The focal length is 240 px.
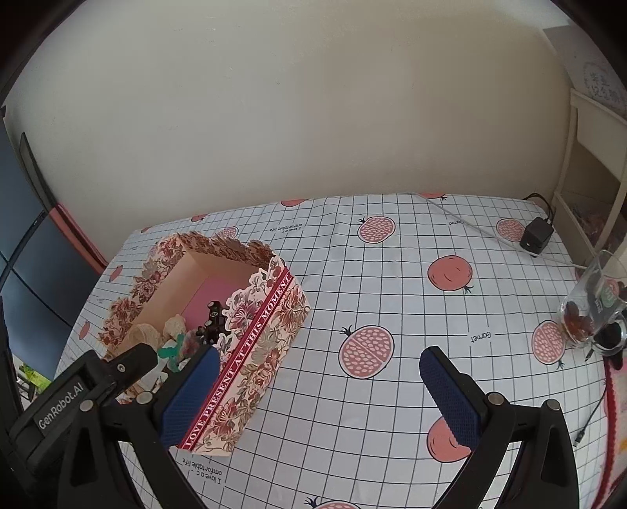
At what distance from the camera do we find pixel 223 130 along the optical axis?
0.45 m

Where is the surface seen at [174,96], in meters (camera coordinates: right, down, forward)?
(-0.329, -0.369, 0.379)

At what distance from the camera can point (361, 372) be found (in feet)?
0.77

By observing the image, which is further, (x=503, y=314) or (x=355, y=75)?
(x=355, y=75)

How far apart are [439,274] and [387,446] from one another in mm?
228

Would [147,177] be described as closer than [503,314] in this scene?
No

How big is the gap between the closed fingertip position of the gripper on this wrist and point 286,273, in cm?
13.2

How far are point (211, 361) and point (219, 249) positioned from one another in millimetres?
242

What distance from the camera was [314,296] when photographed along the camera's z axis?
317 mm

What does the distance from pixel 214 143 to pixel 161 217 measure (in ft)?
1.17

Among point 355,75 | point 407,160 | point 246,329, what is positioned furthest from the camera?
point 407,160

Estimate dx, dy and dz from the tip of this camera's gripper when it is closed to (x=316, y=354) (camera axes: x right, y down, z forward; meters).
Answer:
(-0.003, 0.075, 0.128)

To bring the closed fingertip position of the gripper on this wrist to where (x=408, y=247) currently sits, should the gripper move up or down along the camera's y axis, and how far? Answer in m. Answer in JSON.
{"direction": "up", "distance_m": 0.051}

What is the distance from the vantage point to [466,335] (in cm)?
23.1

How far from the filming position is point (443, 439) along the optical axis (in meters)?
0.16

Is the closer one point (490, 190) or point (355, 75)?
point (355, 75)

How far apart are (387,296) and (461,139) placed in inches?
14.80

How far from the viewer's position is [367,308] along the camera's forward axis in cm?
28.8

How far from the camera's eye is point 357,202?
0.44 metres

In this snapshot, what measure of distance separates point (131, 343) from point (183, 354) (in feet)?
0.30

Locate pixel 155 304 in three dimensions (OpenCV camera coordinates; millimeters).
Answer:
(-256, 75, 306)

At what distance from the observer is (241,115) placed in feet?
1.38

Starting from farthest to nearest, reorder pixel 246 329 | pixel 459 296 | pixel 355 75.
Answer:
pixel 355 75, pixel 459 296, pixel 246 329

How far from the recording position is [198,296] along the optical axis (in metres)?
0.36

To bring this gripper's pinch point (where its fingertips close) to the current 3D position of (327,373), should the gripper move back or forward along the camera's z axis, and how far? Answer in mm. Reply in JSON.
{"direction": "forward", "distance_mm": 110}

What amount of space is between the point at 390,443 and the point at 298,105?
1.778 feet

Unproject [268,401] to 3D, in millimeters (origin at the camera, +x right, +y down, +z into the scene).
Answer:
(-55, 161, 226)
